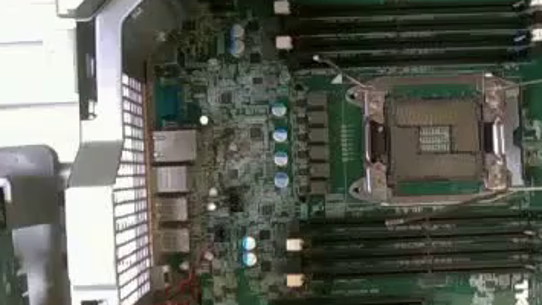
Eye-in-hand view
If the camera swivels sideways, in which direction, right or left, is the processor socket lost before it is ever centred? left
Would the centre of the photo get closer to the processor socket if the processor socket were nudged slightly rightward? no
